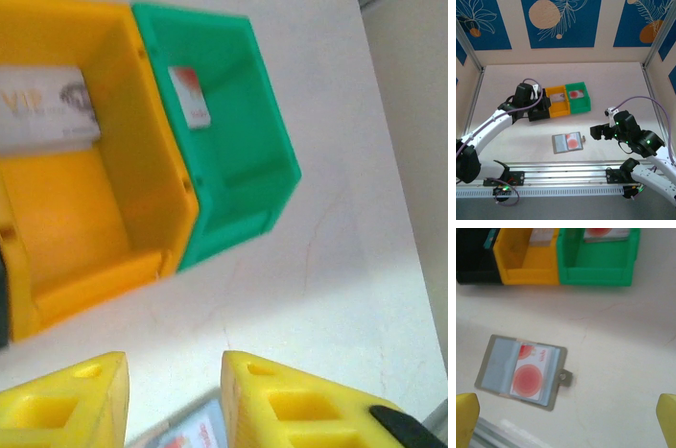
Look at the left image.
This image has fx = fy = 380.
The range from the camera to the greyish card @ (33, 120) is 25.4 centimetres.
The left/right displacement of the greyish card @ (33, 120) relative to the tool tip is 9.4 centimetres to the left.
